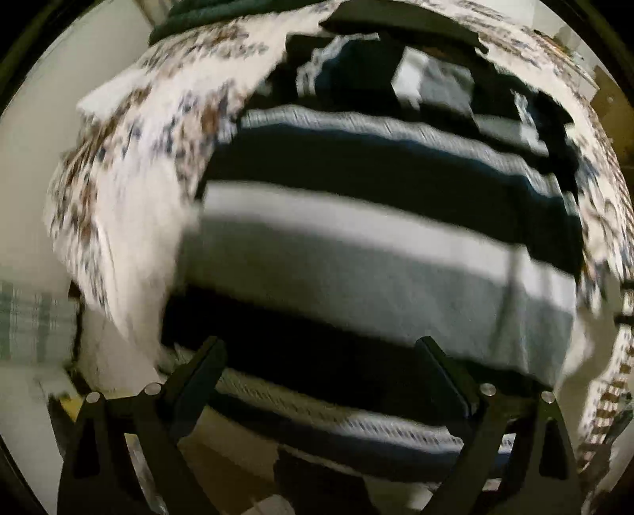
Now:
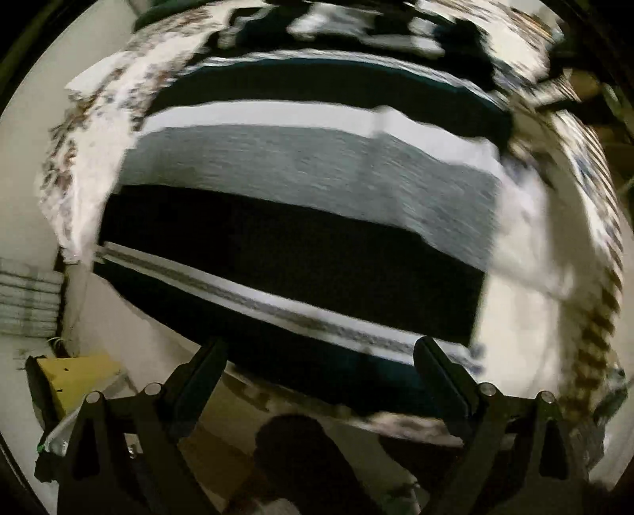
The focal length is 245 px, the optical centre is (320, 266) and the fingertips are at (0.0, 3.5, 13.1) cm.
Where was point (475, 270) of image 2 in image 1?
[549, 382]
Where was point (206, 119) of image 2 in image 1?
[303, 218]
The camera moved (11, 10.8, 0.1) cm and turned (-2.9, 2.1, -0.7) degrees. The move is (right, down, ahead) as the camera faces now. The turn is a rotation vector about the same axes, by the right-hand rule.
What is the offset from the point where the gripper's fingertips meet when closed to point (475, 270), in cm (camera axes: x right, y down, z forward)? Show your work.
Match in image 1: (549, 382)
Lens distortion: too large to triangulate
Depth by eye ≈ 15.1 cm
Right of the camera ≈ 11.2 cm
Down from the camera ≈ 0.3 cm
Offset = (right, down, depth) - fingertips = (11.2, 0.3, 15.1) - (0.0, 3.5, 13.1) = (11.2, -3.2, 2.0) cm
Is that point where the fingertips would close? no
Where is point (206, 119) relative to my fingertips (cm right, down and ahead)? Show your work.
Match in image 1: (303, 218)
Lens distortion: too large to triangulate
Depth by eye ≈ 20.7 cm
Right of the camera ≈ -12.3 cm
Down from the camera ≈ -15.8 cm
Offset = (right, down, depth) - fingertips = (-12.3, -15.8, 20.7) - (0.0, 3.5, 13.1) = (-12.3, -19.3, 7.6) cm
Is that point where the fingertips would close? no
